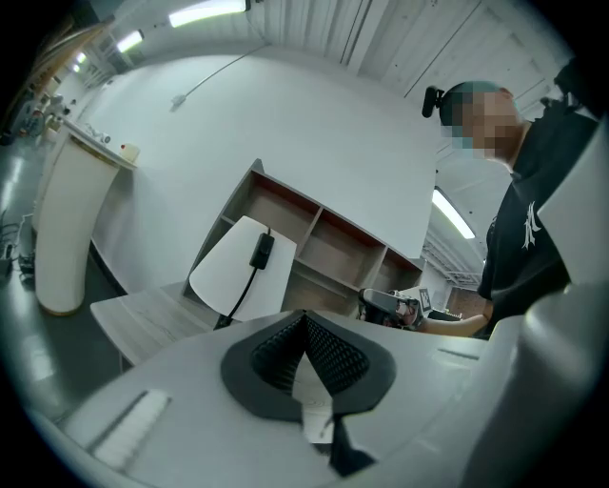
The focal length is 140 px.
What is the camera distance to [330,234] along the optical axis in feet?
2.13

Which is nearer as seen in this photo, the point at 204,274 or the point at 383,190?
the point at 204,274

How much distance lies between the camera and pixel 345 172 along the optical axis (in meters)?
0.70

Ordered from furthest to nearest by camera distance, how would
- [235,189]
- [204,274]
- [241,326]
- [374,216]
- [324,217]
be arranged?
[374,216] > [324,217] > [235,189] > [204,274] > [241,326]

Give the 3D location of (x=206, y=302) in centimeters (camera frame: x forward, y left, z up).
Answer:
(19.6, 16.0, -9.6)

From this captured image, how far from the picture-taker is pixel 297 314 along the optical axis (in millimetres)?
101

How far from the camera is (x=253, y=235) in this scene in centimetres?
25.1

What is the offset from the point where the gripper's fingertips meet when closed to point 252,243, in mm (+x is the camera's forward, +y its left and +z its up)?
(133, 100, 53)

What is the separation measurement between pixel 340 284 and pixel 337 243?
0.608 ft

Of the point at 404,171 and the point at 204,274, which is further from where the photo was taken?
the point at 404,171

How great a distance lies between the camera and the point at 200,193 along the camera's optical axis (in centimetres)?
59.7

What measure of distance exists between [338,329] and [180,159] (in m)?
1.03

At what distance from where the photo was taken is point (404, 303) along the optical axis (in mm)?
245

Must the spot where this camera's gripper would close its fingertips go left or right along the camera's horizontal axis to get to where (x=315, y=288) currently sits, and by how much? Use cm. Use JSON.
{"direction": "right", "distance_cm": 3.9}

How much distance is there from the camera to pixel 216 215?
1.962 ft

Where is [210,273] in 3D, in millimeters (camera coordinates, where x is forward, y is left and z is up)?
(213, 157, -50)

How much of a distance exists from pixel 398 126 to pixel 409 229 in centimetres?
82.0

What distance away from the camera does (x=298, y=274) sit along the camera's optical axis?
0.61 metres

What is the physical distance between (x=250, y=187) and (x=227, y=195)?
0.14m

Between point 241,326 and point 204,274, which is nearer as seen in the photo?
point 241,326

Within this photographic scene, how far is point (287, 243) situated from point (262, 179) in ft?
1.25

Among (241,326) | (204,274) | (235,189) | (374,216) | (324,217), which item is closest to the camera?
(241,326)

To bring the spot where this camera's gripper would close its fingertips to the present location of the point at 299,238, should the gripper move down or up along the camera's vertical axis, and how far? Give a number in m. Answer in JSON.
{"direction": "up", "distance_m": 0.073}

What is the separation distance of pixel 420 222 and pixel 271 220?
2.837 feet

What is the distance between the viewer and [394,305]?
24.0cm

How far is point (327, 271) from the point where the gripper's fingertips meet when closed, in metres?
0.54

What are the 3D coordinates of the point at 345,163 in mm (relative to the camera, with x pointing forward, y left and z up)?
(703, -222, 432)
